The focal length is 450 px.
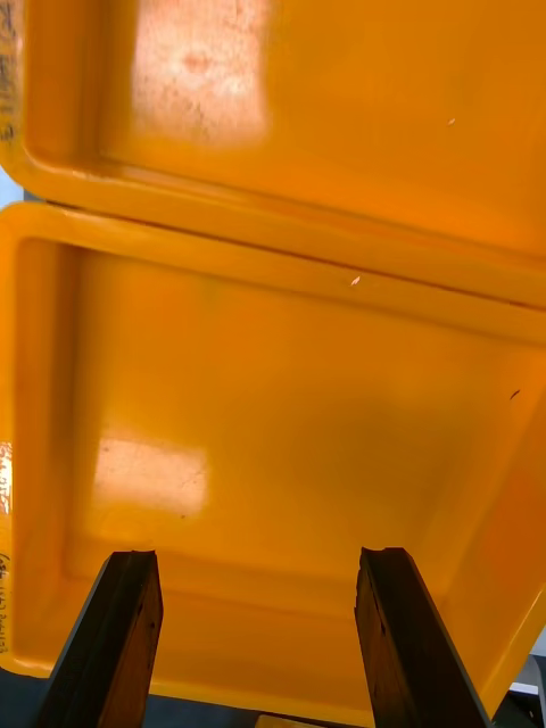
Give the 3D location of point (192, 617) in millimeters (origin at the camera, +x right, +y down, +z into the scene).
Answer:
(-54, 204, 342)

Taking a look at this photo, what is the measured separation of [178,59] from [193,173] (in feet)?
0.180

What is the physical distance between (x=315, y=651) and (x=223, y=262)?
308 millimetres

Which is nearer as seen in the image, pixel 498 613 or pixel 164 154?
pixel 164 154

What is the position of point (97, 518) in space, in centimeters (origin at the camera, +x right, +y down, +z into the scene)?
(-12.2, 12.2, 33.0)

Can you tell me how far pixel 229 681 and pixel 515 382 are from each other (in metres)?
0.280

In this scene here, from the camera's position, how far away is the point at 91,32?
20.9 centimetres

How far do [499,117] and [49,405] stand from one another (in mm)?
300

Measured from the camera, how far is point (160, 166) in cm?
24.3

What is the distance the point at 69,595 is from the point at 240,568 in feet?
0.437

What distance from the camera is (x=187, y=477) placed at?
31.5 cm

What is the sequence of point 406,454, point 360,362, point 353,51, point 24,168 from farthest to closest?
point 406,454 > point 360,362 > point 353,51 > point 24,168

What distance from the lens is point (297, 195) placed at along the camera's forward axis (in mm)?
248

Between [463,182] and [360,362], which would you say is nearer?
[463,182]

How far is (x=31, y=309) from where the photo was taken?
227 millimetres

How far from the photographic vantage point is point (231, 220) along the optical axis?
19.4 centimetres

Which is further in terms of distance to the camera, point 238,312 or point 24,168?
point 238,312

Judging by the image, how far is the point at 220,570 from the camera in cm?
34.5

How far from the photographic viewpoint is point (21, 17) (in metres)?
0.165

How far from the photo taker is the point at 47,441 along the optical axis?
0.275 meters

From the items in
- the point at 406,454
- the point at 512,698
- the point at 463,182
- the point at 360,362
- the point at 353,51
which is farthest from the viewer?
the point at 512,698

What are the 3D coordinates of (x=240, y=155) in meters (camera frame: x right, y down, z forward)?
(-0.012, -0.107, 0.241)

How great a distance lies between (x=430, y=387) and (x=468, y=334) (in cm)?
4.0
